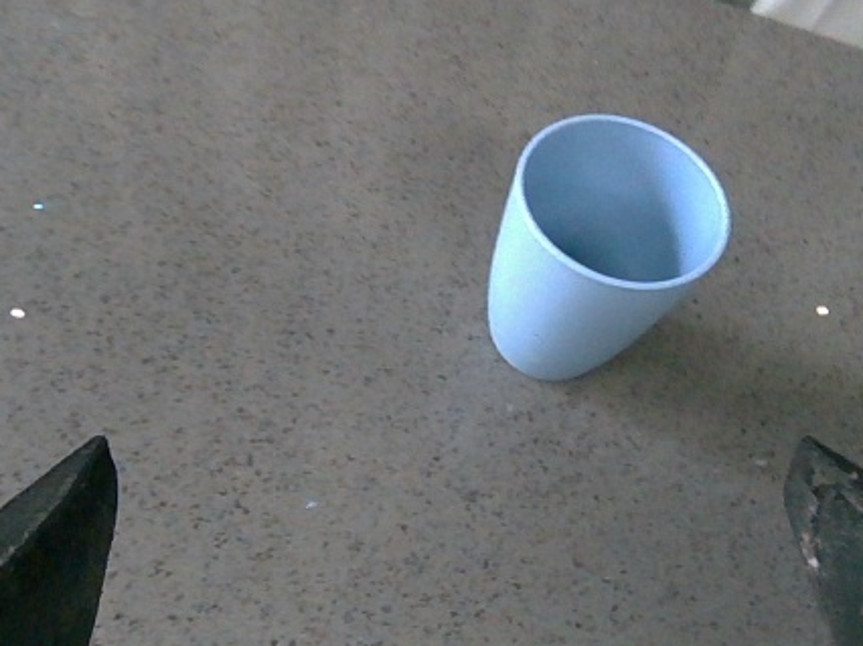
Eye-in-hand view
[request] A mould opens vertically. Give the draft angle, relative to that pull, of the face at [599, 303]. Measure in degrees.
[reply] 8°
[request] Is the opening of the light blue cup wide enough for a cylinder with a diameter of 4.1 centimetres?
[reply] yes
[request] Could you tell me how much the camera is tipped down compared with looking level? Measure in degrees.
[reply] 57°
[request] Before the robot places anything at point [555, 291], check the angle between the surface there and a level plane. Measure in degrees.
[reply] 83°
